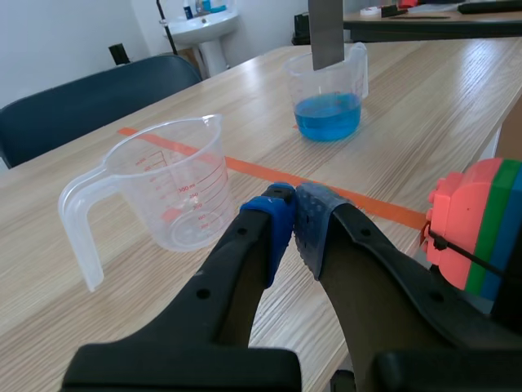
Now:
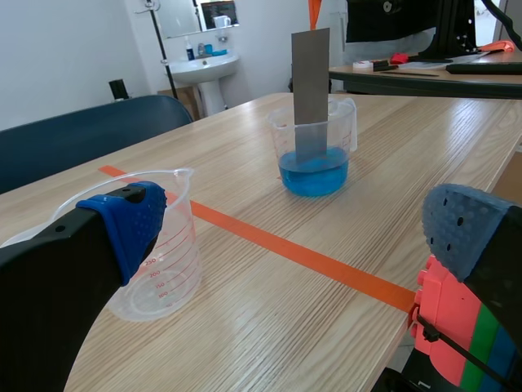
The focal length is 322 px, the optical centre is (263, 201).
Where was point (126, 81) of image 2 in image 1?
[125, 45]
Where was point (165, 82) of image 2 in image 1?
[165, 44]
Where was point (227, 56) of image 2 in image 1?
[226, 12]
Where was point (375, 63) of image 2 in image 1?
[383, 8]
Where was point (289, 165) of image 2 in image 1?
[306, 112]
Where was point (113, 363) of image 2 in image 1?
[168, 284]
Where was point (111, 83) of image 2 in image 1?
[111, 48]
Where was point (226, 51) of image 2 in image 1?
[225, 7]
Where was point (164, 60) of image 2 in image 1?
[162, 19]
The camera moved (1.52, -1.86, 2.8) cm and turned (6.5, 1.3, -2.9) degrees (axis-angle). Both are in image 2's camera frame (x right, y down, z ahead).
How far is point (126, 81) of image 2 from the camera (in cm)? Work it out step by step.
In image 1: (125, 45)
Lens distortion: small
Corrected for the turn = (125, 45) rotated by (-6.5, -1.3, 2.9) degrees = (130, 80)
Shift in x = 130 − 126 = 4 px, too small to triangulate
Depth ≈ 232.4 cm
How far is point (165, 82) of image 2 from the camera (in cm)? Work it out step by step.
In image 1: (165, 44)
Lens distortion: small
Corrected for the turn = (165, 44) rotated by (-6.5, -1.3, 2.9) degrees = (169, 81)
Shift in x = 169 − 165 = 4 px, too small to triangulate
Depth ≈ 247.6 cm
